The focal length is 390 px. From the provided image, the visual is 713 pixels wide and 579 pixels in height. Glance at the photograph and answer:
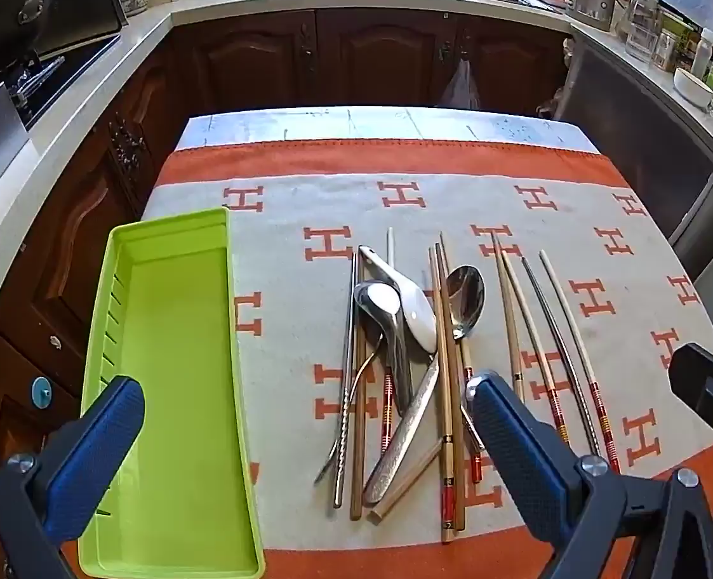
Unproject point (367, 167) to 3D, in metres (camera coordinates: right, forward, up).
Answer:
(0.015, 0.454, 0.145)

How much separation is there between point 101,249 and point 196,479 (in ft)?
1.38

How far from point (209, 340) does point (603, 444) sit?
13.65 inches

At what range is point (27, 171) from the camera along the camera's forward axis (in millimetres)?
295

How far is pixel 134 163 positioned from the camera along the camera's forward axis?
1.905ft

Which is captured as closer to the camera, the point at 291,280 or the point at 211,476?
the point at 211,476

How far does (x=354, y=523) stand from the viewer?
0.23m

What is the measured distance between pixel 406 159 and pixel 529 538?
0.42 meters

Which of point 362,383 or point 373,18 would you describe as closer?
point 362,383

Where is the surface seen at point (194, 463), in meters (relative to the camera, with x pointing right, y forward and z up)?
(-0.112, 0.244, -0.127)

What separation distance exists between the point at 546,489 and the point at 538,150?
551mm

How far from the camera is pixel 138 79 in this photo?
587 mm

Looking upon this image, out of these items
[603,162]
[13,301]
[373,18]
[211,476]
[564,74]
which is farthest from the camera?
[564,74]

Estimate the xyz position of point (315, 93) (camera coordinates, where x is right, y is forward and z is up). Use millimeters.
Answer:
(-97, 933, 515)

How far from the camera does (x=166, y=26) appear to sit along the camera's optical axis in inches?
25.87

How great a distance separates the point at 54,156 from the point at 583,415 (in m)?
0.60

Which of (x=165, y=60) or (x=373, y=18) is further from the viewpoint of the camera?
(x=373, y=18)

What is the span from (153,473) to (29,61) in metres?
0.75

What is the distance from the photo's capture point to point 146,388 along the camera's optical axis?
0.27 metres

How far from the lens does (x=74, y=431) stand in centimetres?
7.2

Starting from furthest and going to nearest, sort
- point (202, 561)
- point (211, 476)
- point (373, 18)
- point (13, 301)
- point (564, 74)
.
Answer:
1. point (564, 74)
2. point (373, 18)
3. point (13, 301)
4. point (211, 476)
5. point (202, 561)

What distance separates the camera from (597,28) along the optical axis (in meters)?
0.81

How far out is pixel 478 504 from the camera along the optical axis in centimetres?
24.1
